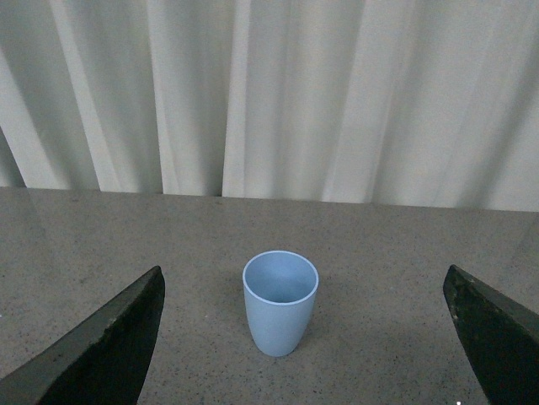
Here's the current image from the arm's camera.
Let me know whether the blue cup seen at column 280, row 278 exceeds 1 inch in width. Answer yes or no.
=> Yes.
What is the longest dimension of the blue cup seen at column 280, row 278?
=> ~4.5 inches.
